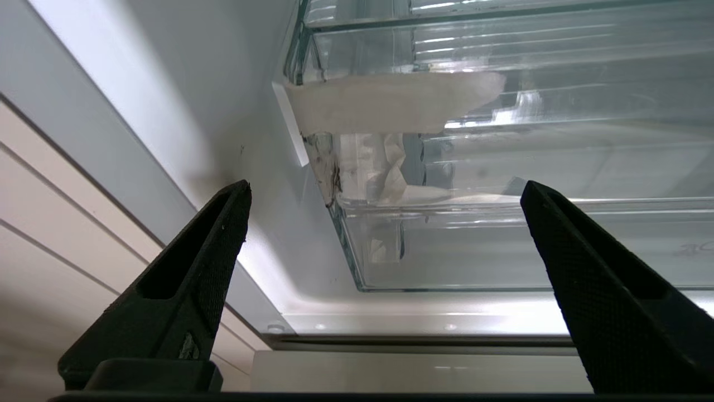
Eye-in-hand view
is the spot at pixel (435,314) closer than 10 cm to the camera
Answer yes or no.
Answer:
No
What's the depth of the spot at pixel (317,302) in this frame, in cm?
Answer:
About 21.5 cm
Determine whether the spot at pixel (568,369) is located at a distance greater than 50 cm from the camera. Answer yes or no.
Answer:
No
Could you estimate how far the spot at pixel (501,375) is from the camera, in cm?
Answer:
About 22.2 cm
From the viewpoint of this shot, is the spot at pixel (322,355) under 50 cm away? Answer yes or no.
Answer:
Yes
